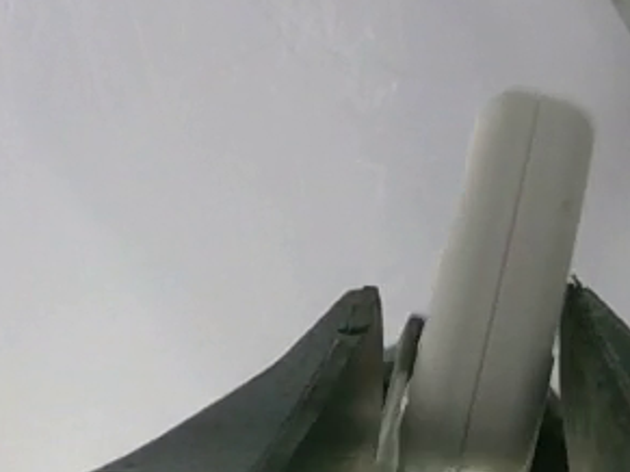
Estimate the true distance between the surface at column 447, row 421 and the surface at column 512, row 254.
Roughly 2.5 centimetres in a straight line.
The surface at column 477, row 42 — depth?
It's roughly 70.3 centimetres from the lens.
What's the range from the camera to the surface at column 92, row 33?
I'd estimate 69.4 centimetres.
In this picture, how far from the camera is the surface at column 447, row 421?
About 13.2 centimetres from the camera.
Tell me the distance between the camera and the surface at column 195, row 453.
The depth is 8.6 centimetres.
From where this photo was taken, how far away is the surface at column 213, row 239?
It's 72.3 centimetres away.
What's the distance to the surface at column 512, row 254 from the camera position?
Roughly 13.2 centimetres from the viewpoint.
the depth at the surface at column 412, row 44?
It's 70.2 centimetres away.
